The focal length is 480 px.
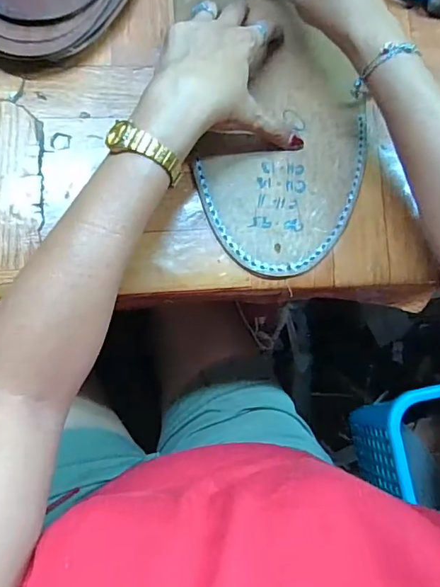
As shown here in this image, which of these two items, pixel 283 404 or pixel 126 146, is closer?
pixel 126 146

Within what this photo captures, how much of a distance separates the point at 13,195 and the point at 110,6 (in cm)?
18.3

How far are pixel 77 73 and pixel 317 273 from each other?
0.267 metres

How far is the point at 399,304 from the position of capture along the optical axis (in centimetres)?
44.0

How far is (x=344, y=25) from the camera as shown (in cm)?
35.7

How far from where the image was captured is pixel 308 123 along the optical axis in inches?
16.58

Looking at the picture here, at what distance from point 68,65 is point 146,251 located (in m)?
0.178

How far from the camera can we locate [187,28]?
355 millimetres

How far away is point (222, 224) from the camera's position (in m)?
0.396

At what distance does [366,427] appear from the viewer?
0.614 meters

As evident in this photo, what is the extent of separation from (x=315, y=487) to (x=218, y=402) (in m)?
0.265

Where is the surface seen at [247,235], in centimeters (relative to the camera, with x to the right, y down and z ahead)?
(2.3, -4.9, 39.8)

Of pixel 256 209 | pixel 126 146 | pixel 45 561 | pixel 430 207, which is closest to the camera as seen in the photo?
pixel 45 561

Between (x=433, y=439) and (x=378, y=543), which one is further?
(x=433, y=439)

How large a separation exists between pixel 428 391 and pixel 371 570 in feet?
1.033

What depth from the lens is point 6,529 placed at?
9.34 inches

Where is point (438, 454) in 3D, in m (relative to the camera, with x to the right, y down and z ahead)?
(0.243, 0.178, 0.551)

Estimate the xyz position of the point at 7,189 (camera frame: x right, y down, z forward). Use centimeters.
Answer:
(-17.0, -8.3, 37.5)

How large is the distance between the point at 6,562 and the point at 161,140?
0.247 meters

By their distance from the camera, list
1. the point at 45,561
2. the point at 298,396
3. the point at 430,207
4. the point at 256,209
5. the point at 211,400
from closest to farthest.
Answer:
the point at 45,561 < the point at 430,207 < the point at 256,209 < the point at 211,400 < the point at 298,396

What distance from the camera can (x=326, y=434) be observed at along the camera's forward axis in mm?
1085

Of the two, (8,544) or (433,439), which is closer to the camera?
(8,544)

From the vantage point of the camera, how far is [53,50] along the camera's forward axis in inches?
14.79
